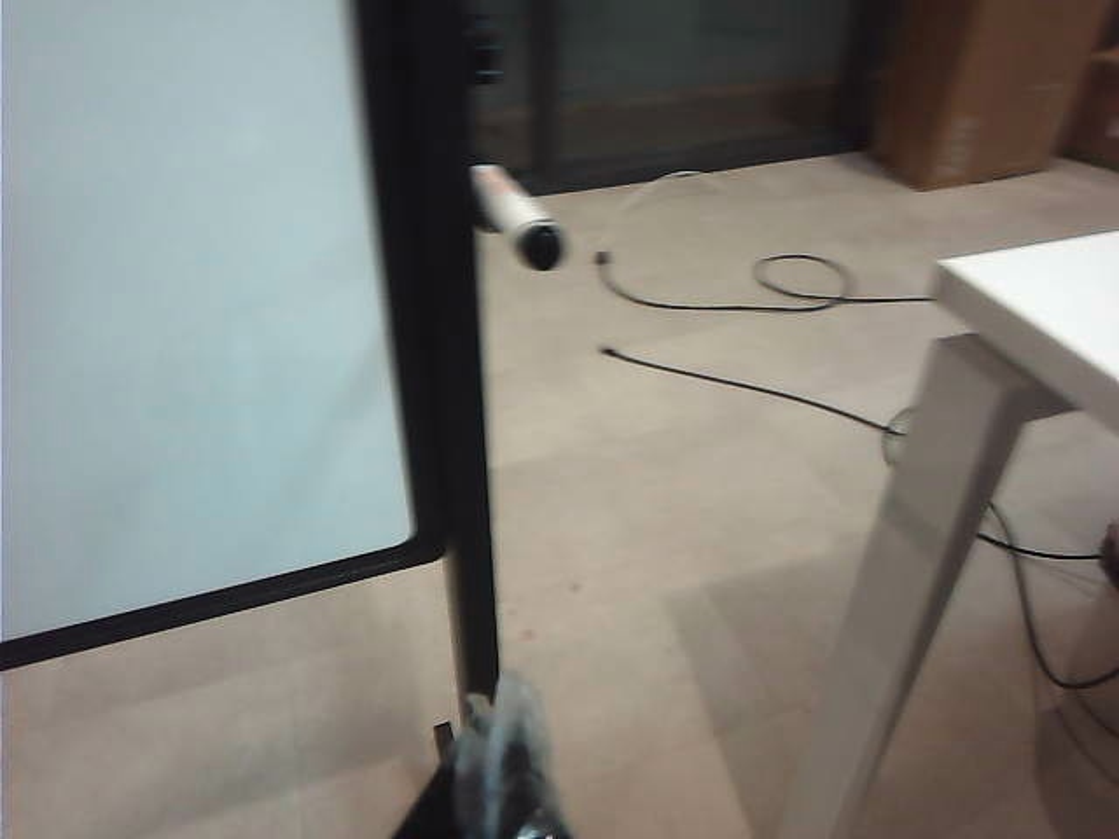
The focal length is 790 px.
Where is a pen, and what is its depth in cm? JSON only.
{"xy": [511, 214], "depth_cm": 26.5}
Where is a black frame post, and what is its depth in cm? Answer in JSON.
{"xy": [439, 350], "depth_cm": 31.6}
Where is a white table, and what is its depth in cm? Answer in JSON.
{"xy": [1049, 298], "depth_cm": 42.3}
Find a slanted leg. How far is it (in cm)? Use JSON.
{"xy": [910, 579], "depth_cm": 54.3}
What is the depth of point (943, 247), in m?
2.179
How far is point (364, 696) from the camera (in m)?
1.103
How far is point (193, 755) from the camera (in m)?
1.032
